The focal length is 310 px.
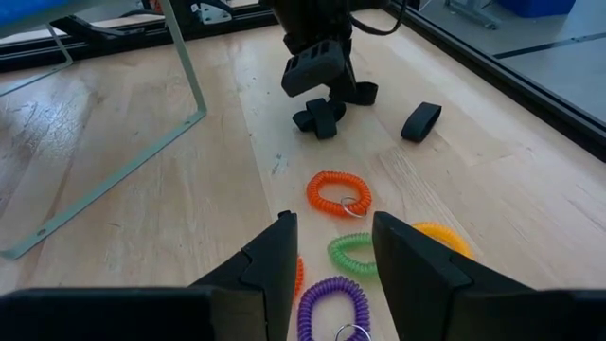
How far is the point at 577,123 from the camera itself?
0.951 ft

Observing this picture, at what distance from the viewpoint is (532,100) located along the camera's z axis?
328 millimetres

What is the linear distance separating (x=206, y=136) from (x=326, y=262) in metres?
0.199

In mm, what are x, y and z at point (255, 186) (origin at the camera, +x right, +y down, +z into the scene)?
(-45, 12, 281)

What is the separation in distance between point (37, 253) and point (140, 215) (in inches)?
3.17

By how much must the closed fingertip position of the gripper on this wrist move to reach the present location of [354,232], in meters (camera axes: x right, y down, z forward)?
(0.029, 0.029, 0.132)

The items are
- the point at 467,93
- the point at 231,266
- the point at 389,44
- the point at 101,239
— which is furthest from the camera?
the point at 389,44

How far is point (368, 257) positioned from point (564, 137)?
0.792ft

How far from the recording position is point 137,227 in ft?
0.840

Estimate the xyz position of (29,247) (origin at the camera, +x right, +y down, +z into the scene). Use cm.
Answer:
(-22.5, 6.1, 24.7)

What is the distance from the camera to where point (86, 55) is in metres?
0.503

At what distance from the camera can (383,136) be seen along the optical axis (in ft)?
1.047

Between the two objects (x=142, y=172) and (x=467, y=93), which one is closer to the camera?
(x=142, y=172)

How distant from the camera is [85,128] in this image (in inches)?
14.30

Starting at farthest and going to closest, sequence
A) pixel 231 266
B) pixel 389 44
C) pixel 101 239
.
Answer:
1. pixel 389 44
2. pixel 101 239
3. pixel 231 266

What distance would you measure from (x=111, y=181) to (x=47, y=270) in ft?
0.306

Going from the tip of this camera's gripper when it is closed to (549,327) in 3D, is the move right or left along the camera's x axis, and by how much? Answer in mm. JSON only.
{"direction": "right", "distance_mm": 20}

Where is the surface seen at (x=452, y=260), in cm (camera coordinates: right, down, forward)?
(3.3, 2.0, 6.9)

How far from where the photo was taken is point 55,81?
455 millimetres

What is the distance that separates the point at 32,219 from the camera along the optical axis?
268 millimetres

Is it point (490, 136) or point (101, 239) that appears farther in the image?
point (490, 136)

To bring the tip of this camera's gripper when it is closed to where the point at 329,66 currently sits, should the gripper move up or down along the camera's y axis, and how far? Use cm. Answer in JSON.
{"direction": "up", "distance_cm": 10.5}

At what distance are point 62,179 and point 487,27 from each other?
304.1 centimetres

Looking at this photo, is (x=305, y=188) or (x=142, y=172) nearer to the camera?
(x=305, y=188)

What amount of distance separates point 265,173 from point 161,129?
15.1 centimetres

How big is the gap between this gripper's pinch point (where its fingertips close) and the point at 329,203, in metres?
0.149

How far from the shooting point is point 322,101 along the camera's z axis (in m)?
0.330
